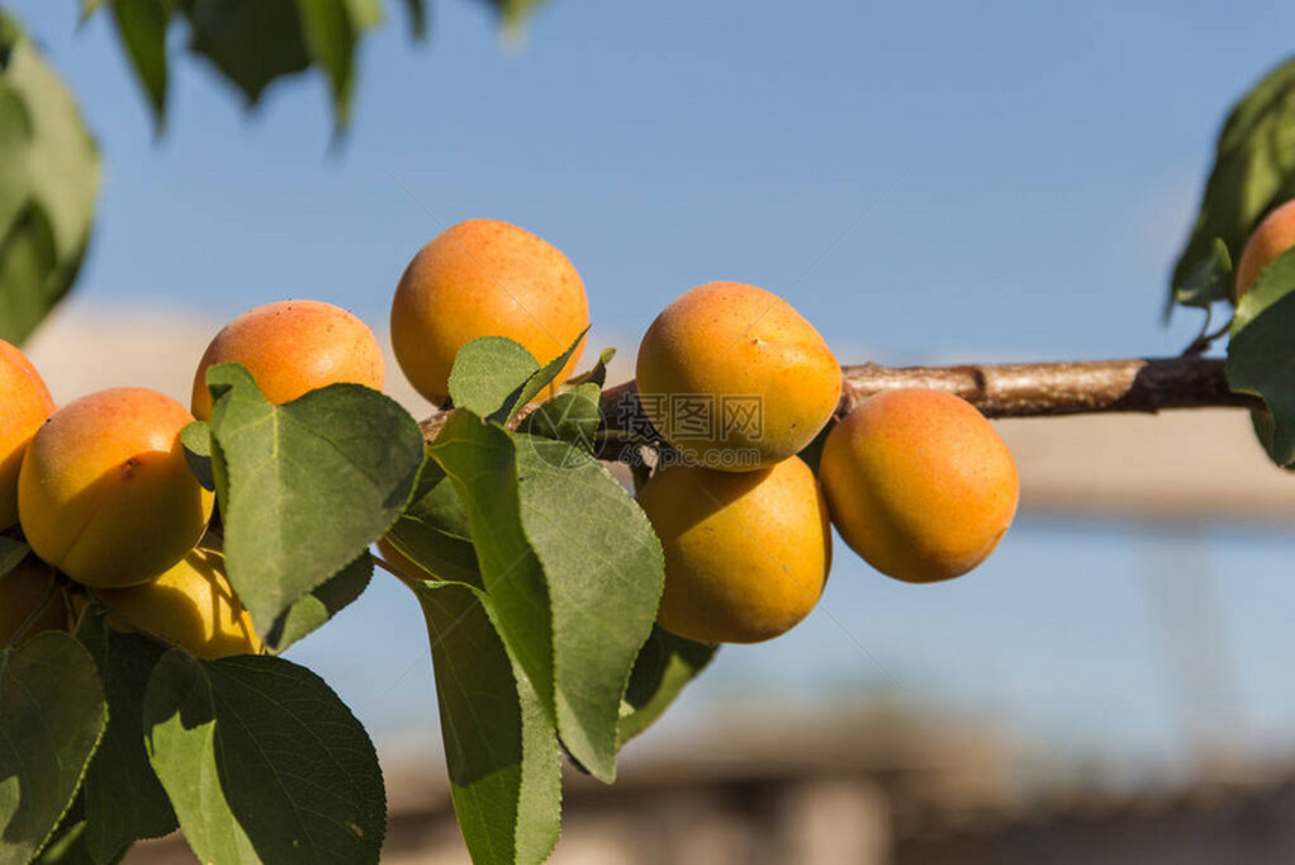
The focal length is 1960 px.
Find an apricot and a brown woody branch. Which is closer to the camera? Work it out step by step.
Apricot: at (919, 484), depth: about 45.8 cm
Brown woody branch: at (1009, 391), depth: about 51.6 cm
Comparison: 45.8 < 51.6
Closer: apricot
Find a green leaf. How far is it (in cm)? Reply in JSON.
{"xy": [559, 573], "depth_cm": 37.0}
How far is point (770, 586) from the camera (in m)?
0.455
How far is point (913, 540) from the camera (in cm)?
46.1
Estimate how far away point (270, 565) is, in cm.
34.6
